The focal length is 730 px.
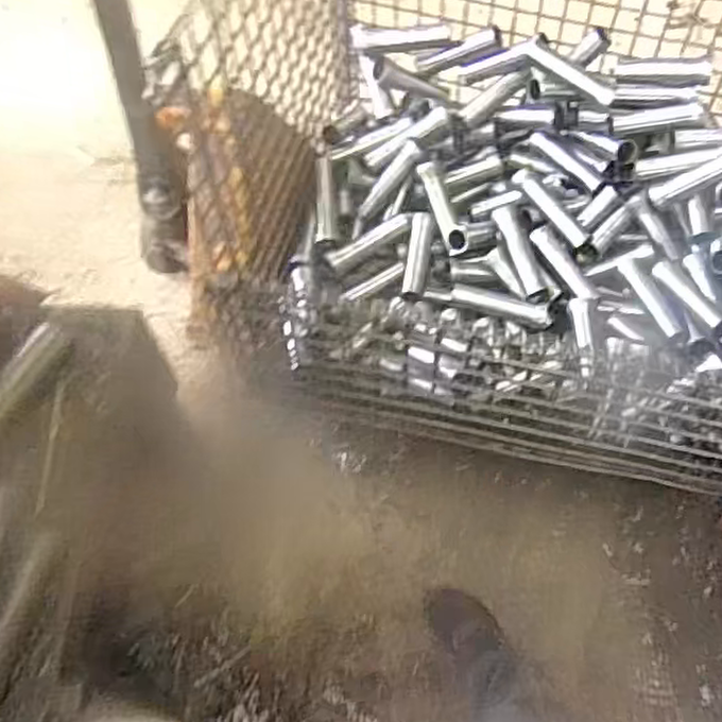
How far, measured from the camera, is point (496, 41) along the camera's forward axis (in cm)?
146.1

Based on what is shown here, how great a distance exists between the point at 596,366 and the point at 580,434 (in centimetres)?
12.4

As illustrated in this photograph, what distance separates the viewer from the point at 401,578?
136.4cm

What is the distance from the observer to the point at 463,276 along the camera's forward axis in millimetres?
1437

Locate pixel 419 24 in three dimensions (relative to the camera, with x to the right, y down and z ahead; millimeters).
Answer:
(128, -685, 1502)

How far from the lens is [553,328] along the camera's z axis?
1381 millimetres

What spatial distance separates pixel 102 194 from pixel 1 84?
0.417m

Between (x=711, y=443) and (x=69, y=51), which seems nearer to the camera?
(x=711, y=443)

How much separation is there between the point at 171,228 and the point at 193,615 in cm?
74.0

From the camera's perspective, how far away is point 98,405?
3.177 ft

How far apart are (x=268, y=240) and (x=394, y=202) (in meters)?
0.289

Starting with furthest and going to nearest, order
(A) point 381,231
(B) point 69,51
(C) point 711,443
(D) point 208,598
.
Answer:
(B) point 69,51
(A) point 381,231
(D) point 208,598
(C) point 711,443

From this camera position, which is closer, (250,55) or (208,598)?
(250,55)

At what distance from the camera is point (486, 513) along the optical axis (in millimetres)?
1405

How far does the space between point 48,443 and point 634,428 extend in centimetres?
87.7

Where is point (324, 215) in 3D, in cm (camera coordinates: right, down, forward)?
(-6.5, -28.9, 147.9)

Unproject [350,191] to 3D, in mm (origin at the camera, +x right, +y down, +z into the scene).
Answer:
(-13, -342, 1499)

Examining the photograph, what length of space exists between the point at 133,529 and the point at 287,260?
1.844 feet

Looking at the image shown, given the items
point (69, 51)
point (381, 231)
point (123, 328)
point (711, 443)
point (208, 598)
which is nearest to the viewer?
point (123, 328)

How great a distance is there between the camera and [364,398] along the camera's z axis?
133.9 cm

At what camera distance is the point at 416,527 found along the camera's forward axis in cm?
141.1

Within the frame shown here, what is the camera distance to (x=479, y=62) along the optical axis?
150.8cm
